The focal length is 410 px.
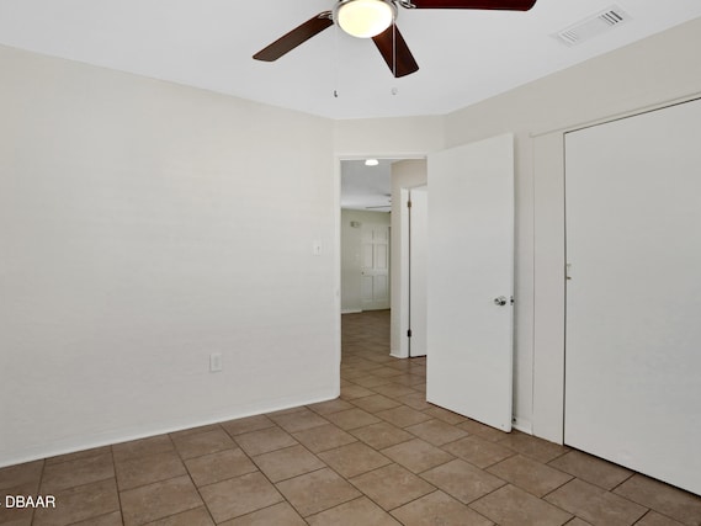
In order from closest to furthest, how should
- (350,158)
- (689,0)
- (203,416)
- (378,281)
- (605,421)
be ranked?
1. (689,0)
2. (605,421)
3. (203,416)
4. (350,158)
5. (378,281)

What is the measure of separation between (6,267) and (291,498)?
2.05 metres

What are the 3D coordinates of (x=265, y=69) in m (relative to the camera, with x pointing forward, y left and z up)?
(2.67, 0.55, 1.25)

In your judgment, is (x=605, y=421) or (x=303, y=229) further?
(x=303, y=229)

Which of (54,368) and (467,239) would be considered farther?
(467,239)

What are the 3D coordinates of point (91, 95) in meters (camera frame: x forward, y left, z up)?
(2.60, 1.63, 1.06)

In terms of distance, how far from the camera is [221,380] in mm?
3061

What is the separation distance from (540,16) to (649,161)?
995 mm

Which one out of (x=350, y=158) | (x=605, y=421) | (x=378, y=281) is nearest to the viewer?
(x=605, y=421)

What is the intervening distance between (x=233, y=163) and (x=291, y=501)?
2292 mm

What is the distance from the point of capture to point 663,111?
223cm

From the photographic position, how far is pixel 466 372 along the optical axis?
3166 millimetres

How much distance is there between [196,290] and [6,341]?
3.55 feet

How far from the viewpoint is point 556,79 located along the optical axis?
2.71 m

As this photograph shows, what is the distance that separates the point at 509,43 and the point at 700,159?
1.16m

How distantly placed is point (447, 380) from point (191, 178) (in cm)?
249

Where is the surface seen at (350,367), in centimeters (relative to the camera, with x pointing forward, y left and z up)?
(457, 0, -116)

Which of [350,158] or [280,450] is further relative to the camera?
[350,158]

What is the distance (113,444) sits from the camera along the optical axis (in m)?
2.65

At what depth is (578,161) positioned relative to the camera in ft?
8.51

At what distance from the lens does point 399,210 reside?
4.92 meters

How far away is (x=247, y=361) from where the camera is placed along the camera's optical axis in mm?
3175

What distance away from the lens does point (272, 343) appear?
3292 millimetres
